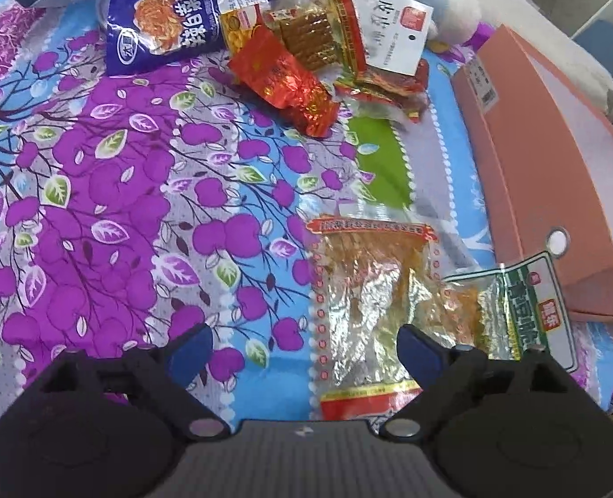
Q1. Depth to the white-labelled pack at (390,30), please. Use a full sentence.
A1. In camera coordinates, the white-labelled pack at (390,30) has a depth of 296 mm.

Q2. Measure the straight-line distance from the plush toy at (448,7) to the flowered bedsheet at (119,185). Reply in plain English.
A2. Straight-line distance, the plush toy at (448,7) to the flowered bedsheet at (119,185): 426 mm.

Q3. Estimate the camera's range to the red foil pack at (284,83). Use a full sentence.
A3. The scene depth at the red foil pack at (284,83) is 242 mm.

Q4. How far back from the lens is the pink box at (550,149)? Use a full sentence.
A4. From where the picture was taken, the pink box at (550,149) is about 219 mm away.

